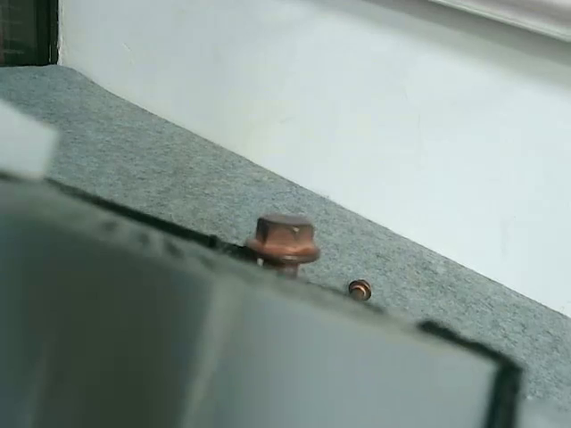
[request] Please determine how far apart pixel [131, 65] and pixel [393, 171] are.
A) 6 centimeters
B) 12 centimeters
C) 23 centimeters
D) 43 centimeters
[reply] D
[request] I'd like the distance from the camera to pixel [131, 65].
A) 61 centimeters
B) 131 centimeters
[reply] A
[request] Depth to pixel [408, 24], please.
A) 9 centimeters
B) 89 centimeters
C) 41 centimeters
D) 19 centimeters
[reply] C
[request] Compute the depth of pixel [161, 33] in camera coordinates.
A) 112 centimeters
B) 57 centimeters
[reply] B
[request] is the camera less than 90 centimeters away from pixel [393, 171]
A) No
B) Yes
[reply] B
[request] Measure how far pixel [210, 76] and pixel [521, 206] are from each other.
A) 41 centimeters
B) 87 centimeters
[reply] A
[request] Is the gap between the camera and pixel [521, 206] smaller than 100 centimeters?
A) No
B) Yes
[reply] B
